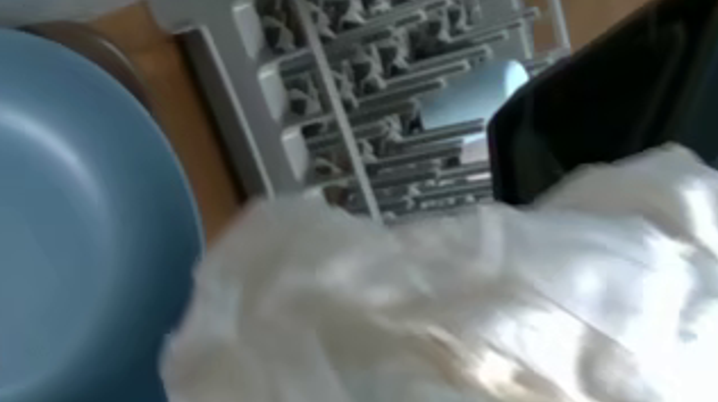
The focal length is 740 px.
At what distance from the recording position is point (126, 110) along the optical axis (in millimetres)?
369

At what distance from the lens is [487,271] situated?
8.9 centimetres

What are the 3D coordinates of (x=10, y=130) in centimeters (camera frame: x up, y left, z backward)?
(3.4, 16.8, -35.0)

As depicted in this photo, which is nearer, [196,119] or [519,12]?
[196,119]

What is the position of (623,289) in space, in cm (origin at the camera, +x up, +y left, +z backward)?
(-1.1, -3.1, -8.9)

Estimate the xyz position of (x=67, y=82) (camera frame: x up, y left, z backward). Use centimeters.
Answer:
(5.6, 13.9, -35.1)

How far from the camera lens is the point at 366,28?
0.64m

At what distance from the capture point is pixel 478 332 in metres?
0.09

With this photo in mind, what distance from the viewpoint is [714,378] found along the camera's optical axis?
3.56 inches

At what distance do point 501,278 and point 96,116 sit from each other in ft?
1.05

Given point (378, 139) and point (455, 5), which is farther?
point (455, 5)

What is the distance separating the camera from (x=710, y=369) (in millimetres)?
90

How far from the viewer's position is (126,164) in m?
0.38

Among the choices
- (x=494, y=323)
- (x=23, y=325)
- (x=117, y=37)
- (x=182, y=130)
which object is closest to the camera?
(x=494, y=323)

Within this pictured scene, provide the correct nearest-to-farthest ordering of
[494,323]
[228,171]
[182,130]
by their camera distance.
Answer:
[494,323] → [182,130] → [228,171]

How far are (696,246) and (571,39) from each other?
2.898 feet

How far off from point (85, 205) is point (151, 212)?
34mm

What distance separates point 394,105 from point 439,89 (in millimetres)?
44

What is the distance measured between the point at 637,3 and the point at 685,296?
34.37 inches

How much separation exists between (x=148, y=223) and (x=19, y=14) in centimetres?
12.1

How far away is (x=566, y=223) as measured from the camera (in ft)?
0.31

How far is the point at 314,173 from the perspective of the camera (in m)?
0.47

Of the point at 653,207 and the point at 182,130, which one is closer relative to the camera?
the point at 653,207
